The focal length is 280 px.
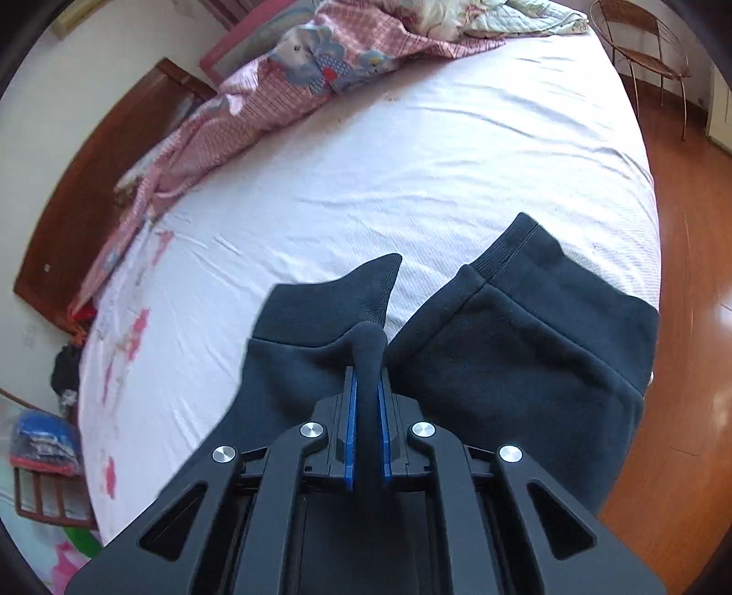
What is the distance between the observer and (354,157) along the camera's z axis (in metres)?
0.262

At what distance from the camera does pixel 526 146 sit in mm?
176

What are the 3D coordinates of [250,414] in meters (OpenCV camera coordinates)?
(-0.082, 0.076, 0.179)

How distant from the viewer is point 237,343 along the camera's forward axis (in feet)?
0.753

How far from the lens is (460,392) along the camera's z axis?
0.129 m

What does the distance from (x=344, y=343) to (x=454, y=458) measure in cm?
10.6

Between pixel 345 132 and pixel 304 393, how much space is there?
0.298 meters

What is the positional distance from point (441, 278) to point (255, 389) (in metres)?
0.147

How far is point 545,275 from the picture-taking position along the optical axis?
0.438 ft

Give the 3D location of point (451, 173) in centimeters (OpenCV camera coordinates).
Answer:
(6.5, -10.4, 19.6)

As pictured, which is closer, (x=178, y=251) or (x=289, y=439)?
(x=289, y=439)

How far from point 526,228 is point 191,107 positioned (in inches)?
81.10

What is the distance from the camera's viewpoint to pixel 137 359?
0.351 metres

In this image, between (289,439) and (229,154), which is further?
(229,154)

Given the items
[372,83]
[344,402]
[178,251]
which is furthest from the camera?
[178,251]

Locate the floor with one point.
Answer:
(686, 366)

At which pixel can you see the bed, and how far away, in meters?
(412, 160), 0.221 meters

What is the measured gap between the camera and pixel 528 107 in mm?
191

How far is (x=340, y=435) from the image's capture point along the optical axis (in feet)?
0.266

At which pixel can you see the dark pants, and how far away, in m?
(503, 366), 0.126 m
